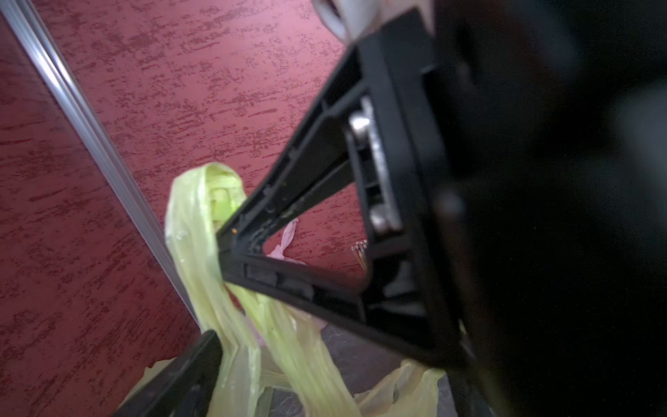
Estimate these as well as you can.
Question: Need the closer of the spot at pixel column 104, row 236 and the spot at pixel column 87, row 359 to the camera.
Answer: the spot at pixel column 87, row 359

